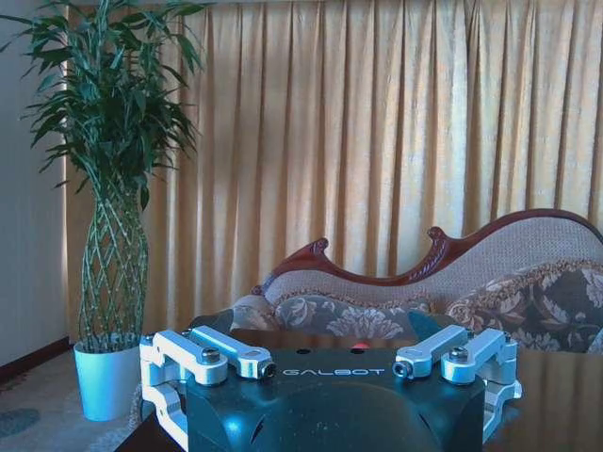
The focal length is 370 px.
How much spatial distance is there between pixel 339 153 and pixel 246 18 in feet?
3.50

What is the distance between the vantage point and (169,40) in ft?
7.92

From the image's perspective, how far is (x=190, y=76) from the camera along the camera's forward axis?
242.6 centimetres

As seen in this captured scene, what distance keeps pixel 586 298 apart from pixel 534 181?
1.05 metres

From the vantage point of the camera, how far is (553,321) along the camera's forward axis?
57.63 inches

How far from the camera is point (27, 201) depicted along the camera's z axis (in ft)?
7.40

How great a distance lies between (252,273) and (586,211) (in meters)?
2.12

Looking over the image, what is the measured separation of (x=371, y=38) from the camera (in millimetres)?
2299

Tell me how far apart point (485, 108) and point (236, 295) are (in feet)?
6.51

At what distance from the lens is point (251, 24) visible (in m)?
2.38

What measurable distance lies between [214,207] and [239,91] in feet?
2.54

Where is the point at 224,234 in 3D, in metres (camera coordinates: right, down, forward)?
(-0.523, 0.033, 2.489)

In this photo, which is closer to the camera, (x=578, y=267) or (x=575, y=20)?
(x=578, y=267)

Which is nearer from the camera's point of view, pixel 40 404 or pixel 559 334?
pixel 559 334

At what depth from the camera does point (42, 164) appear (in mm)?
2251

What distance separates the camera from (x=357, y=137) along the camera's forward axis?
234.3 centimetres

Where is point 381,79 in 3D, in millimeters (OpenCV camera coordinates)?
(491, -945, 2319)

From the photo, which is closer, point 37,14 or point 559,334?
point 559,334

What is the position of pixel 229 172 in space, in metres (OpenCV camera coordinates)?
(-0.484, -0.379, 2.452)

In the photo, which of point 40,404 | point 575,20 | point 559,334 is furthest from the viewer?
point 575,20

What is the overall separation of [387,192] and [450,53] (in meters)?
0.92

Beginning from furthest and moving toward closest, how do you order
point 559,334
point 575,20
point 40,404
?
point 575,20 → point 40,404 → point 559,334
